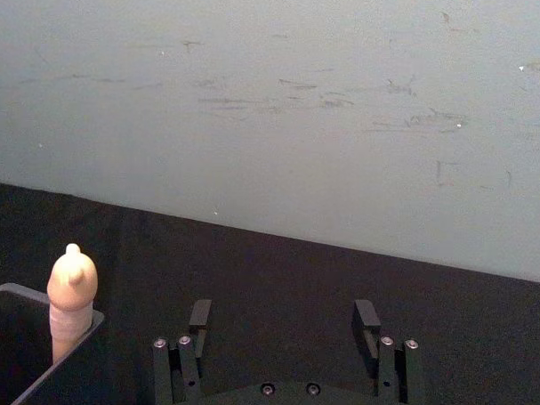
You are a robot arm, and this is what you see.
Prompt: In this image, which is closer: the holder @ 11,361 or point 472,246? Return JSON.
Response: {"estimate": "holder @ 11,361"}

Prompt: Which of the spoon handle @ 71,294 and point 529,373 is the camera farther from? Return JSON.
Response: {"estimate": "point 529,373"}

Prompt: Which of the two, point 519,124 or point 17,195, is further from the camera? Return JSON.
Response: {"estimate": "point 17,195"}

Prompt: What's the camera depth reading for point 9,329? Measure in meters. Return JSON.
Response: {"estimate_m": 0.172}

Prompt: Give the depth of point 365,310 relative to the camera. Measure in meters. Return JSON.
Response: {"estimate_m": 0.157}

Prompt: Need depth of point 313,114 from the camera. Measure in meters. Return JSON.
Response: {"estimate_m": 0.362}

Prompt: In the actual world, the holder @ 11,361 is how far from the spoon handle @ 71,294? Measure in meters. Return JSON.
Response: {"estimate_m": 0.094}

